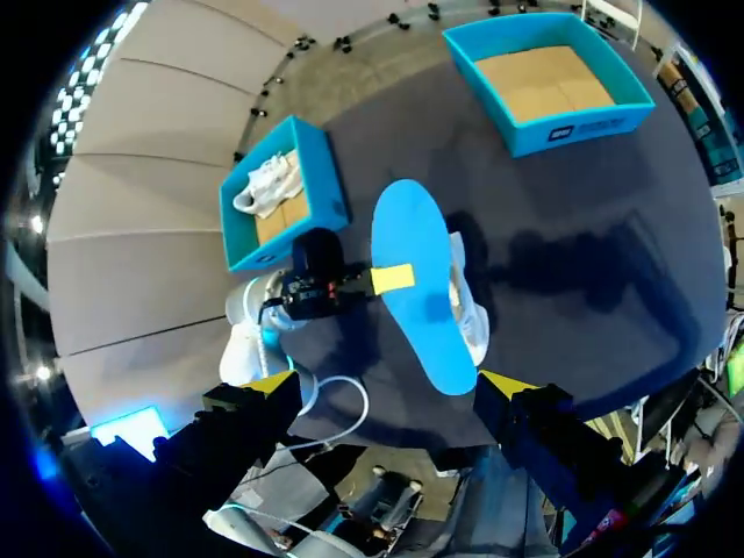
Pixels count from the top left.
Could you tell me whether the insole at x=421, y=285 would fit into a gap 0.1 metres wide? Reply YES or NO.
YES

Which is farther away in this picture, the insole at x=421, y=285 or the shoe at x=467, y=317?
shoe

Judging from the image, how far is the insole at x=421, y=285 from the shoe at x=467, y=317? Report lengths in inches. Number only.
7.9

